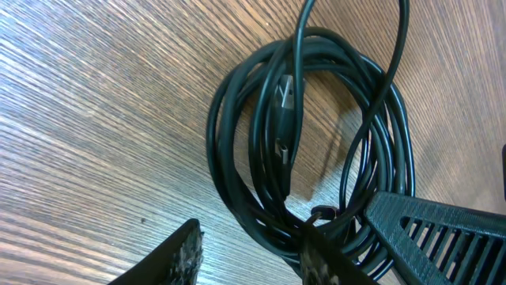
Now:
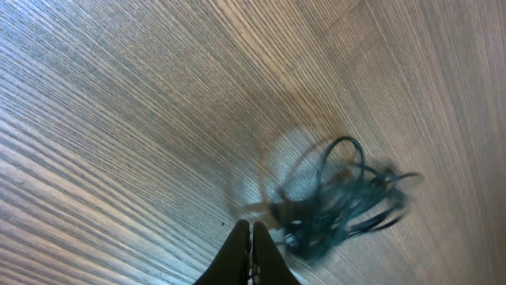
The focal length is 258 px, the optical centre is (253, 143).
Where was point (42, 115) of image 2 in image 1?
out of view
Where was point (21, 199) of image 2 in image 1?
out of view
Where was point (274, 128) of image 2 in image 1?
[200, 63]
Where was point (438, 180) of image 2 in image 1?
[464, 131]
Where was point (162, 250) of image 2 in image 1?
[45, 269]
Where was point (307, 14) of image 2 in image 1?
out of view
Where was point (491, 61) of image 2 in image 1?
out of view
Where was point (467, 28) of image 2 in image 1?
out of view
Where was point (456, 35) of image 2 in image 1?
out of view
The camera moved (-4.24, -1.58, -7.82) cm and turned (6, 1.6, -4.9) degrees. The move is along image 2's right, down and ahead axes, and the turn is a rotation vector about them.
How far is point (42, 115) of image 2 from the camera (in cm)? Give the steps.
Match in image 1: out of view, so can't triangulate
Depth ≈ 13.8 cm
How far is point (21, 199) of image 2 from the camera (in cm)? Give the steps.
Match in image 1: out of view, so can't triangulate
Depth ≈ 14.6 cm
